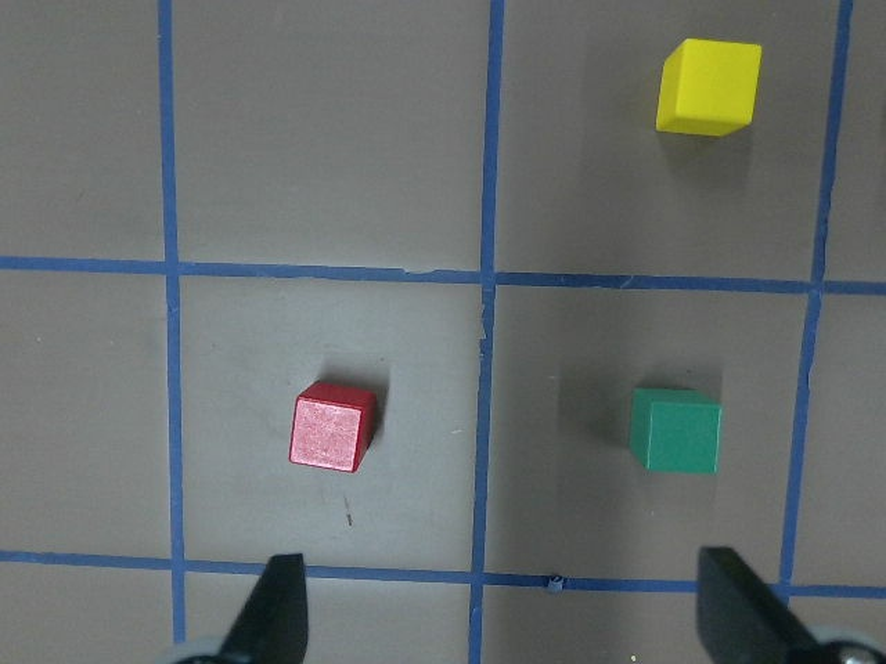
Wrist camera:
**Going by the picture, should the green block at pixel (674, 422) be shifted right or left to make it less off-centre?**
Left

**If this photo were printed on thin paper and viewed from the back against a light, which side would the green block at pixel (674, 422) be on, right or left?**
Left

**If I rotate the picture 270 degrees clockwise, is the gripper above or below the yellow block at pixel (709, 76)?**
Below

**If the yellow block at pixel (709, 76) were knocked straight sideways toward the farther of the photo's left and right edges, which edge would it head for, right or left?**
Left

